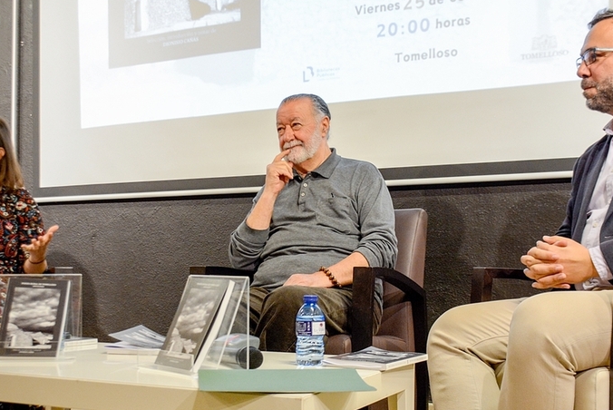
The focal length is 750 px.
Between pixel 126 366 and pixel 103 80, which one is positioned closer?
pixel 126 366

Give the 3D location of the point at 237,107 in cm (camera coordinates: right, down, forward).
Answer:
(-29, -40, 312)

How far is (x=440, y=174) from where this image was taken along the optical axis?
2.76 m

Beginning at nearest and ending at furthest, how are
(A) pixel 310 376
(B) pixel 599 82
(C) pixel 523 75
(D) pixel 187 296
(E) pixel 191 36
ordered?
(A) pixel 310 376 → (D) pixel 187 296 → (B) pixel 599 82 → (C) pixel 523 75 → (E) pixel 191 36

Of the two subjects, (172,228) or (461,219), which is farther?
(172,228)

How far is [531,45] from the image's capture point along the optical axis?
8.58 feet

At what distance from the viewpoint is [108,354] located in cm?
168

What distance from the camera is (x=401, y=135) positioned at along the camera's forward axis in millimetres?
2843

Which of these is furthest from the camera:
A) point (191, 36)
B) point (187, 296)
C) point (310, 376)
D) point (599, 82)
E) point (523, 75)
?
point (191, 36)

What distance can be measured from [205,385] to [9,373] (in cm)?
47

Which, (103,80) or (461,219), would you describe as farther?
(103,80)

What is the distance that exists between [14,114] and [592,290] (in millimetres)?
2875

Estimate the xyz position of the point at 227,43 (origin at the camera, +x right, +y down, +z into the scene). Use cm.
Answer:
(-33, -67, 315)

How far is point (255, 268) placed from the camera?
8.52ft

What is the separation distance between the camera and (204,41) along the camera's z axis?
320 centimetres

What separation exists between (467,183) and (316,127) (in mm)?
595

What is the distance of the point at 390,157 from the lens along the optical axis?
9.39ft

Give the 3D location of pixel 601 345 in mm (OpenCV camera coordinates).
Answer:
(573, 273, 1481)

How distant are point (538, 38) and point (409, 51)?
45 centimetres

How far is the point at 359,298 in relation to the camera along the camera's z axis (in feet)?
6.68

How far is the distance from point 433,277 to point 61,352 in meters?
1.53

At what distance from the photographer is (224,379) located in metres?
1.29

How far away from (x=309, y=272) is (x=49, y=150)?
1.74m
